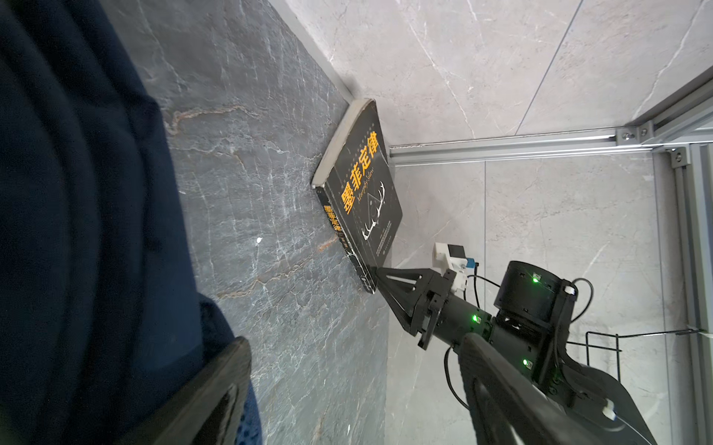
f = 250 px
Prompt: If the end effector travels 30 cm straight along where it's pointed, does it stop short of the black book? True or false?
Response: false

